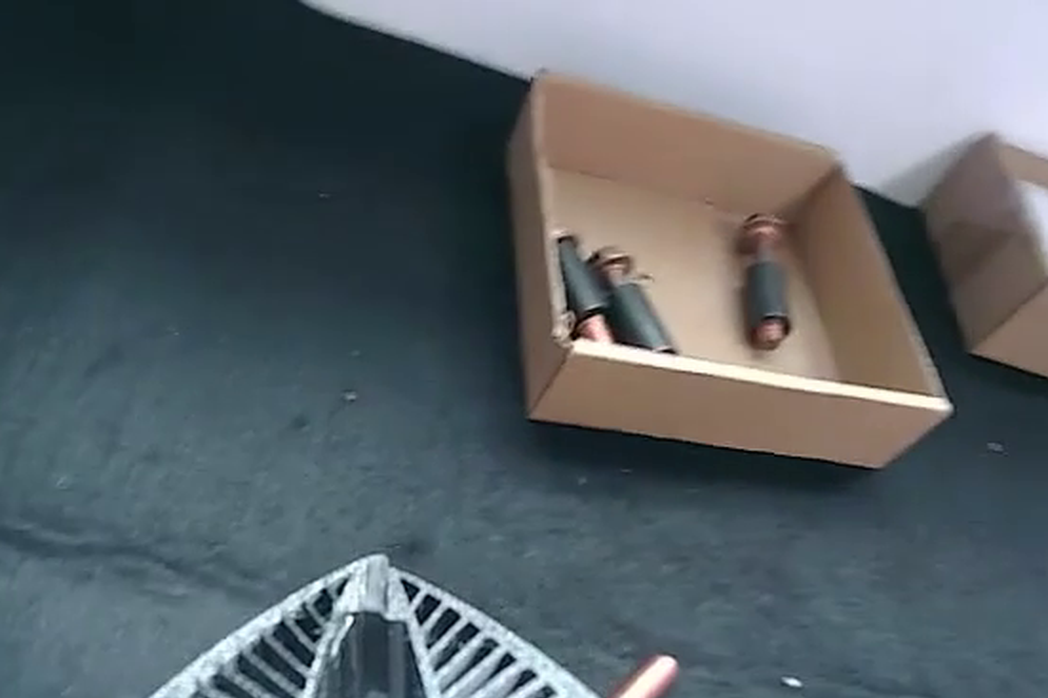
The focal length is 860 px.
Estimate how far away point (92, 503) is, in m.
0.23
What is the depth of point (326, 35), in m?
0.38
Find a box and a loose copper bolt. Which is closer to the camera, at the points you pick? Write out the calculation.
Box: at (719, 411), depth ~ 29.7 cm
Loose copper bolt: at (641, 683), depth ~ 23.7 cm
Depths: 23.7 < 29.7
Closer to the camera: loose copper bolt
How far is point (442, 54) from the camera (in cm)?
39.6
